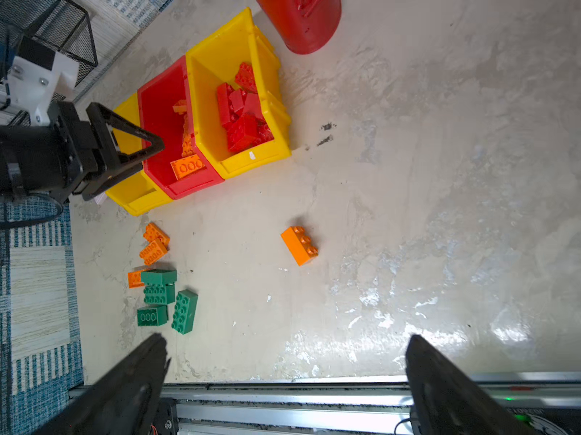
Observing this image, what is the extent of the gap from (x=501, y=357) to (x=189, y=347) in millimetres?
451

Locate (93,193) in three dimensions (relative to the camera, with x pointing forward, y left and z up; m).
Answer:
(0.280, 0.229, 0.027)

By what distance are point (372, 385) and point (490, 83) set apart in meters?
0.35

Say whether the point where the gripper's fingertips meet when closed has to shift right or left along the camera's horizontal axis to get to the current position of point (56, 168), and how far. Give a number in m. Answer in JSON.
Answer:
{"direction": "left", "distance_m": 0.214}

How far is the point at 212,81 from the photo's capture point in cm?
39.0

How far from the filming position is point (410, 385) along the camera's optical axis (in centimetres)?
9.4

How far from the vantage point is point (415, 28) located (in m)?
0.30

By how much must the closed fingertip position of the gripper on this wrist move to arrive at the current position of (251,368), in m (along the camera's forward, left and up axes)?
(0.290, 0.059, -0.172)

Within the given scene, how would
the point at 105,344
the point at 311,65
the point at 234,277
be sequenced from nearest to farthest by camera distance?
the point at 311,65 < the point at 234,277 < the point at 105,344

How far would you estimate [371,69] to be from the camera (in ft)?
1.04

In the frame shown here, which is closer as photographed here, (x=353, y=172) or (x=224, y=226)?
(x=353, y=172)

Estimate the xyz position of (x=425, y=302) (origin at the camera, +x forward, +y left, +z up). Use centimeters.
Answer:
(28.2, -15.3, -9.1)

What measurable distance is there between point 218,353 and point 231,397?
0.07 m

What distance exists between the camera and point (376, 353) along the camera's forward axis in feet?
1.00

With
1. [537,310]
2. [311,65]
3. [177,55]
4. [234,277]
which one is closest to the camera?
[537,310]

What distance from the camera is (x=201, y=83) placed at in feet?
1.20

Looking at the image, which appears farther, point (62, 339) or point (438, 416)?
point (62, 339)

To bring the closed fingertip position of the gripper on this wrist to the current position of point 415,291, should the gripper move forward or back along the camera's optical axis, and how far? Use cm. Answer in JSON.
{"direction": "forward", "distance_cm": 19.3}

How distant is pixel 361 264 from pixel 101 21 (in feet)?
2.41

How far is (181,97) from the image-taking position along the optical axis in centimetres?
43.6

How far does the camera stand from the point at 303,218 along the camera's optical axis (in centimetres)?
35.5

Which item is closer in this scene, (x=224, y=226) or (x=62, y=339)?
(x=224, y=226)

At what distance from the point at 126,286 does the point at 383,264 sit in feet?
1.78

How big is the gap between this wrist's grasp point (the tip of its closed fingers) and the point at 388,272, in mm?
240

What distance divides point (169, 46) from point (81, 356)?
732 mm

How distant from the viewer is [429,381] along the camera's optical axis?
3.21 inches

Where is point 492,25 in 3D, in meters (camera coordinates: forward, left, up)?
(0.264, -0.217, 0.193)
